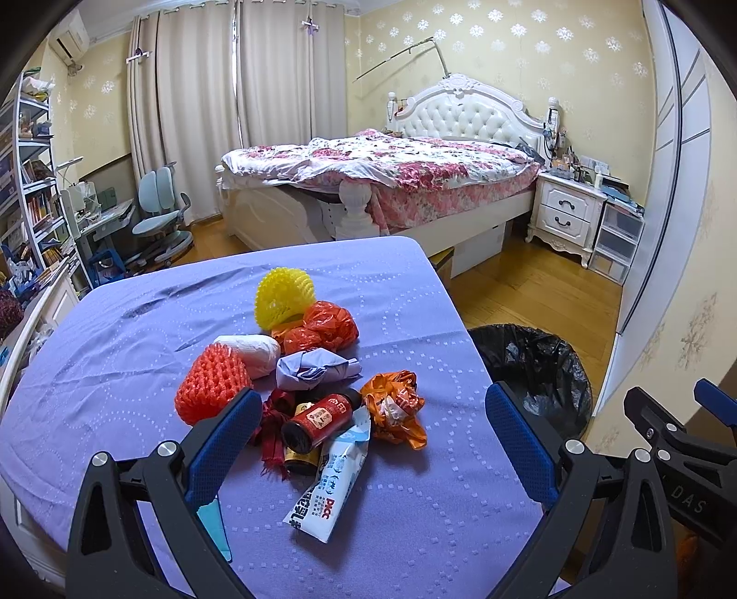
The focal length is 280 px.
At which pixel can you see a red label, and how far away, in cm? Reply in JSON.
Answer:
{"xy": [320, 419], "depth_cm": 16.3}

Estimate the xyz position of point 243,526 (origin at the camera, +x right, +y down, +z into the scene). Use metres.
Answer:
(-0.087, 0.148, 0.136)

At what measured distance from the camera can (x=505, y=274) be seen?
1.50 meters

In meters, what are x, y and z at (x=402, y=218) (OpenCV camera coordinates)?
(0.108, -0.305, 0.909)

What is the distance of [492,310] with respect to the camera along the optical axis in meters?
1.25

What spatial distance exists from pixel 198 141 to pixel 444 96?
2416 mm

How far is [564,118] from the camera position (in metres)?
1.44

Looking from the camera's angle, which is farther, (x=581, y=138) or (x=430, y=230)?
(x=581, y=138)

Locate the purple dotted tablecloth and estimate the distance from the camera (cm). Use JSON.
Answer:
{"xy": [138, 350], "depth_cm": 27.2}

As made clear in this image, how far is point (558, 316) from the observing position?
46.93 inches

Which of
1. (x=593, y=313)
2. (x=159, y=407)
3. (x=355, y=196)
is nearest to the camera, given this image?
(x=159, y=407)

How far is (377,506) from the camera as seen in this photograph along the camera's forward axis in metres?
0.15

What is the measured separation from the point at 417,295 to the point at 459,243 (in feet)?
3.62

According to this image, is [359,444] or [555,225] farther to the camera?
[555,225]

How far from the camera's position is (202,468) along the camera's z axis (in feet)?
0.20

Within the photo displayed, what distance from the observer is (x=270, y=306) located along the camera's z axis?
0.27m

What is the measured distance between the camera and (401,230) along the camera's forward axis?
3.133 ft

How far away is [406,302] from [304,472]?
0.708ft

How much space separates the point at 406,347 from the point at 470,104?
2662 millimetres
